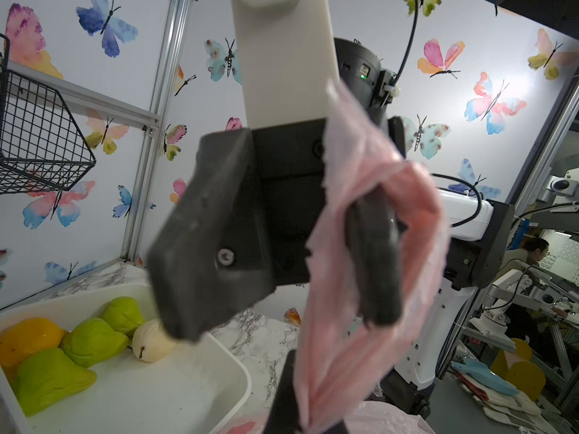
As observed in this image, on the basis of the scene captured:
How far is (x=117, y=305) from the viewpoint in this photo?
0.475 meters

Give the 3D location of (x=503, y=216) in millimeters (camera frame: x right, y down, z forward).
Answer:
(310, 0, 341)

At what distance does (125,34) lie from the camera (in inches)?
22.05

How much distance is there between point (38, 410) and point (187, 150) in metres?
0.587

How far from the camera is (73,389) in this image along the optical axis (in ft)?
1.165

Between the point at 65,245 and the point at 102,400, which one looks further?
the point at 65,245

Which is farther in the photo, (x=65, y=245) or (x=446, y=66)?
(x=446, y=66)

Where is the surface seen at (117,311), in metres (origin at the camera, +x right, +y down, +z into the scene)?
(-0.322, 0.166, 0.466)

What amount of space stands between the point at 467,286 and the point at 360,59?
0.367 meters

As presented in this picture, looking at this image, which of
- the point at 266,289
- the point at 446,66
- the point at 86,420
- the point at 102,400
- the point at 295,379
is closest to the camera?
the point at 295,379

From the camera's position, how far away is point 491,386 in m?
0.734

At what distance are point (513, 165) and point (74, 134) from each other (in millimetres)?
1087

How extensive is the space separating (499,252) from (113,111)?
0.774 meters

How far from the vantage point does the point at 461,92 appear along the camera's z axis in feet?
2.154

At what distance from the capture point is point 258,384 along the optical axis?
498 mm

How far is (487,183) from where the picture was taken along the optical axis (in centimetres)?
69.1

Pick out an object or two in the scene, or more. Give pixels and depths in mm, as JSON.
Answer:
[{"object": "tray", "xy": [233, 360], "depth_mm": 432}, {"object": "yellow-orange fruit", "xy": [26, 339], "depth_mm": 361}]

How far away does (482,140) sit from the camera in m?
0.673
